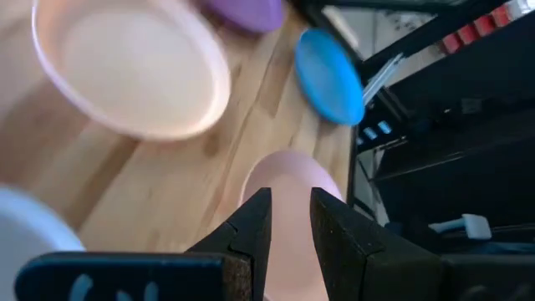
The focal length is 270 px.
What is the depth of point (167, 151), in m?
0.27
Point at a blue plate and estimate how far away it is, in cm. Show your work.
Pixel: (328, 76)
Opposite edges: (302, 34), (354, 124)
Apparent span = √((354 − 302)² + (124 − 34)²) = 104 px
Real span ≈ 19.8 cm
Depth = focal length × real span / apparent span = 270 × 19.8 / 104 = 51.4 cm
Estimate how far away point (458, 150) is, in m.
1.67
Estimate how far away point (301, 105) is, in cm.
46.1
